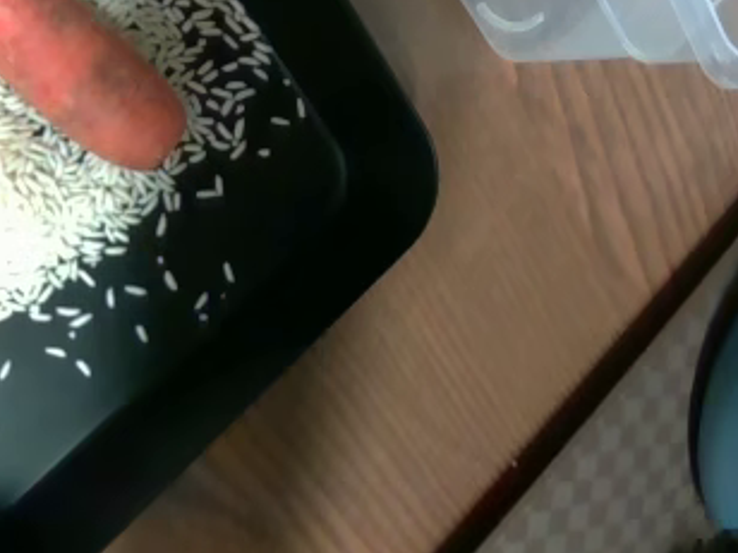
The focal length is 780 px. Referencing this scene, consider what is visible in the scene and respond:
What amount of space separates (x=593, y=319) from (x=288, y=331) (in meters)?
0.166

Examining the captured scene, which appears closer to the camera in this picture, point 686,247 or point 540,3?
point 540,3

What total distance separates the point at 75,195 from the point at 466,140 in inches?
5.69

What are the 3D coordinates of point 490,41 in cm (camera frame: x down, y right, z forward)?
(-8.7, 4.4, 29.3)

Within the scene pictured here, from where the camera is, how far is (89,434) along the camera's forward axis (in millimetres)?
234

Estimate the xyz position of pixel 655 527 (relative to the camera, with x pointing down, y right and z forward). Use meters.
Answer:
(0.124, 0.141, 0.387)

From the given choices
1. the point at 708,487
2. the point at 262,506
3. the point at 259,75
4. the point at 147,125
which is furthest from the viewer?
the point at 708,487

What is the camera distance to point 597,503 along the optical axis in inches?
14.16

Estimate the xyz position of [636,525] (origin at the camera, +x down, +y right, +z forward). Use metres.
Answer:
(0.120, 0.129, 0.378)

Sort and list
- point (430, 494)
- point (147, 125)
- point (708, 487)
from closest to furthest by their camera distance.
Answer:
point (147, 125) → point (430, 494) → point (708, 487)

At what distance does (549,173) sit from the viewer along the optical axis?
0.320 metres

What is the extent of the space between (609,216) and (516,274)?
0.182 feet

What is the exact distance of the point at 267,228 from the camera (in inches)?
10.04

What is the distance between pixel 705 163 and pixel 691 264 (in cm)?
4.7

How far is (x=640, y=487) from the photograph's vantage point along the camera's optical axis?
375 mm

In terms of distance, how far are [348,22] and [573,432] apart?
21.6cm

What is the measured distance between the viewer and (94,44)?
19.1cm

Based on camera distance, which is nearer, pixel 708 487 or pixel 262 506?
pixel 262 506

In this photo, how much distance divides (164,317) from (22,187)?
0.057m

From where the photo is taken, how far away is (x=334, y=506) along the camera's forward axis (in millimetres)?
292

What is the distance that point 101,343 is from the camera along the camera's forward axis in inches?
9.13

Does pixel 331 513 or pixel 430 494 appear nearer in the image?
pixel 331 513

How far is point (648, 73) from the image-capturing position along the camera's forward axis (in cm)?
34.0
